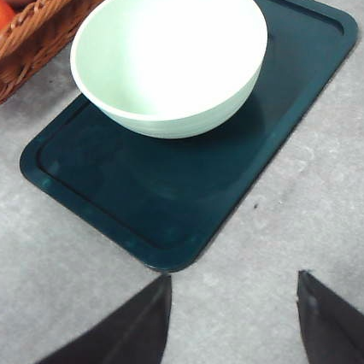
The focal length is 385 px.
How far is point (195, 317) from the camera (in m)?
0.241
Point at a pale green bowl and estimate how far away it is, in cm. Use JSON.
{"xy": [170, 56], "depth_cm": 31.6}
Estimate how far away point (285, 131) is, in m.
0.288
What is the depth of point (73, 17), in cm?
33.3
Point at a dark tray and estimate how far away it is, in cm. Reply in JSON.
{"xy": [209, 184], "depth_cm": 27.7}
